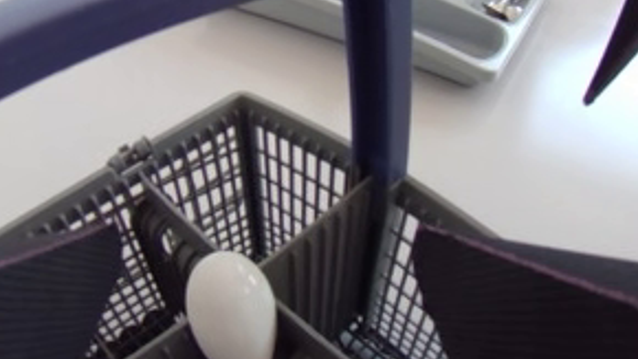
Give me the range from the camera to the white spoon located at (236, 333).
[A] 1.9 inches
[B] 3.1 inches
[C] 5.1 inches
[C]
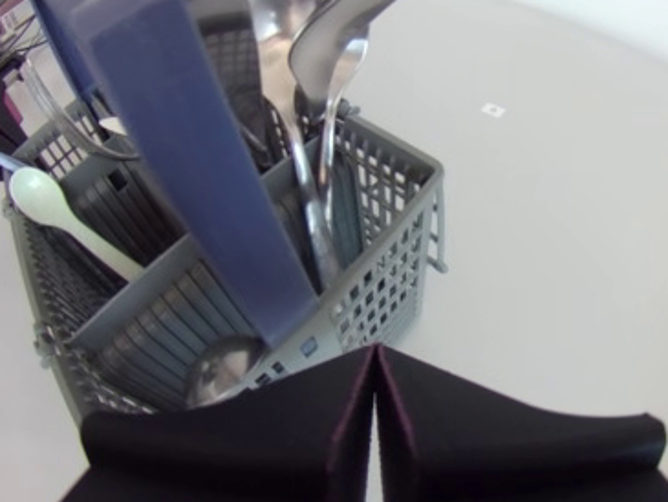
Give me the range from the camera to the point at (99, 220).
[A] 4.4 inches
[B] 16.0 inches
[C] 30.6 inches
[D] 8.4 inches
[D]
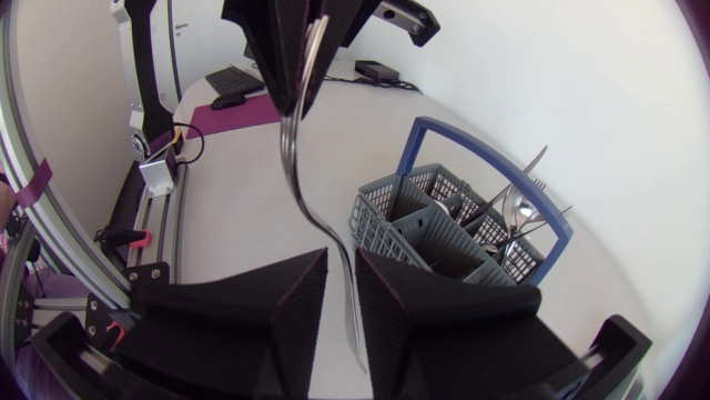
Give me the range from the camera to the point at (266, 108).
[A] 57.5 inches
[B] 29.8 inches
[B]
